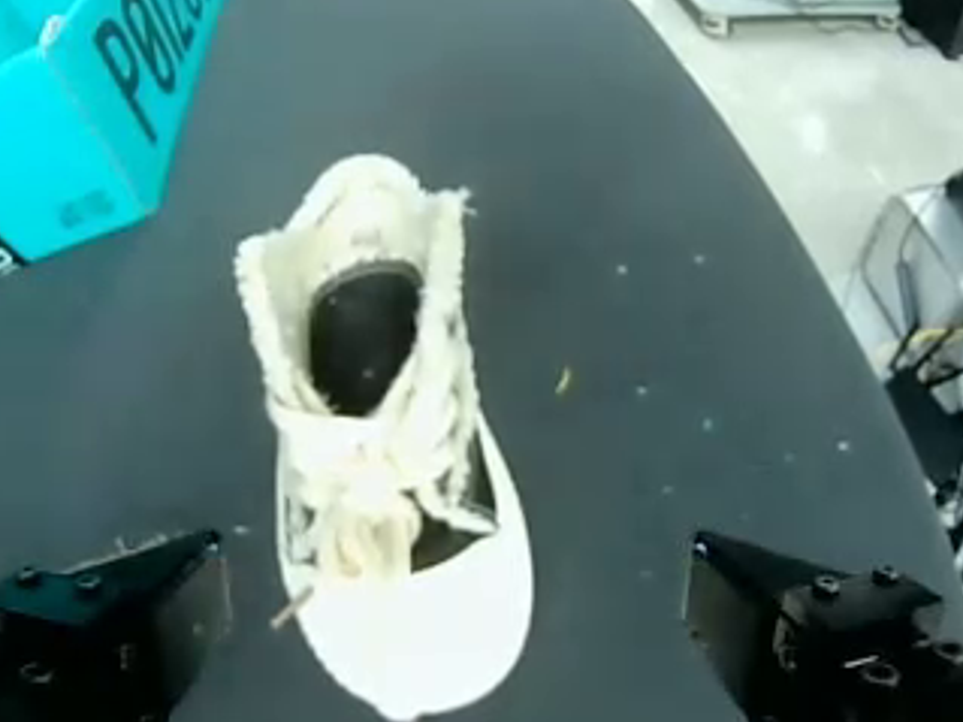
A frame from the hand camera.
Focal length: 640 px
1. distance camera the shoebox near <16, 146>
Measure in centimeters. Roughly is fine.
34 cm
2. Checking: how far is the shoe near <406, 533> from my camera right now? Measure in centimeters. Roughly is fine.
20 cm
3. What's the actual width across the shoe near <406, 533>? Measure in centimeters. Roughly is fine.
7 cm
